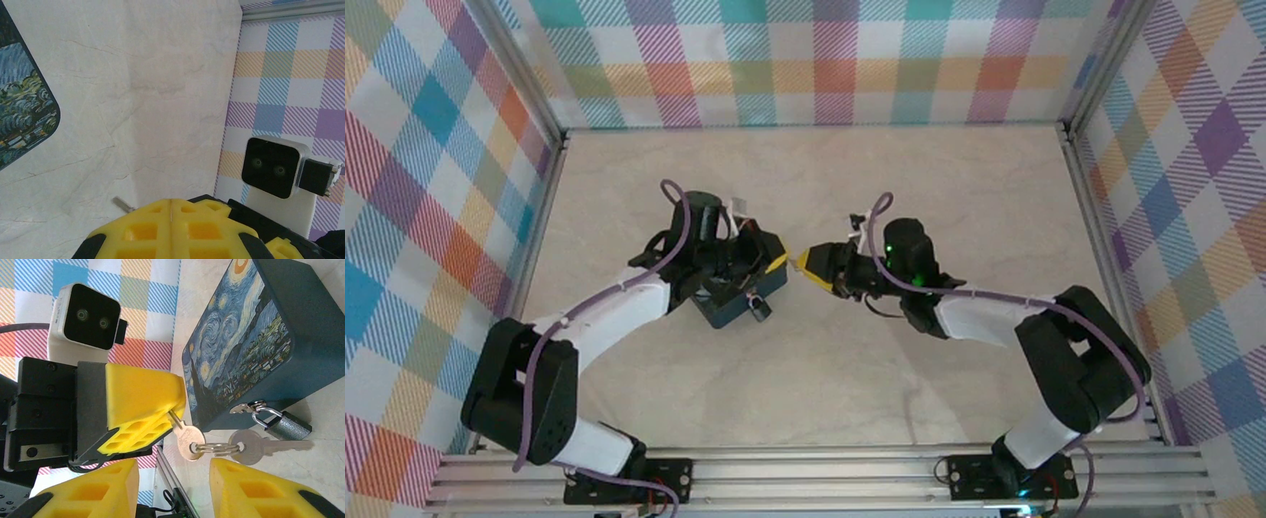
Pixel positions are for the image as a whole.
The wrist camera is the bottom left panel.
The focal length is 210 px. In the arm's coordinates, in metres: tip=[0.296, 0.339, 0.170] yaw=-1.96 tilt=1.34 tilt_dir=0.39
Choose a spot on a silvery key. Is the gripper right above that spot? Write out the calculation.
Silvery key: pixel (188, 443)
Where the gripper would land: (197, 468)
Gap right in the picture ≈ -0.003 m
Gap up in the picture ≈ 0.012 m
Picture right, in the arm's axes = (cos(yaw), sin(yaw)) = (cos(-1.96), sin(-1.96)) = (-0.379, -0.925)
Picture up, in the arm's axes = (-sin(yaw), cos(yaw)) = (0.925, -0.379)
Move = gap right · picture right + gap up · picture up = -0.003 · (-0.379, -0.925) + 0.012 · (0.925, -0.379) = (0.012, -0.002) m
New position = tip + move = (0.296, 0.339) + (0.012, -0.002) = (0.308, 0.337) m
Distance to move = √(0.012² + (-0.002)²) = 0.012 m
Lined up (within 0.02 m)? 0.012 < 0.02, so yes
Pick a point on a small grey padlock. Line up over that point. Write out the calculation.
Small grey padlock: pixel (288, 427)
Where the gripper would land: (197, 468)
Gap right in the picture ≈ -0.061 m (as if seen from straight overhead; perspective puts the point's pixel right of the landing spot)
Gap up in the picture ≈ 0.031 m
Picture right, in the arm's axes = (cos(yaw), sin(yaw)) = (cos(-1.96), sin(-1.96)) = (-0.379, -0.925)
Picture up, in the arm's axes = (-sin(yaw), cos(yaw)) = (0.925, -0.379)
Move = gap right · picture right + gap up · picture up = -0.061 · (-0.379, -0.925) + 0.031 · (0.925, -0.379) = (0.052, 0.045) m
New position = tip + move = (0.296, 0.339) + (0.052, 0.045) = (0.348, 0.384) m
Distance to move = √(0.052² + 0.045²) = 0.069 m
Lined up before the move (within 0.02 m)? 0.069 ≥ 0.02, so no
